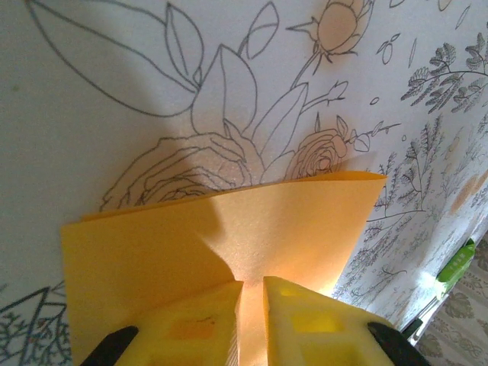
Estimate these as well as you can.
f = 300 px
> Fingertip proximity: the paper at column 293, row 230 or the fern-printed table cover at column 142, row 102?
closer: the paper
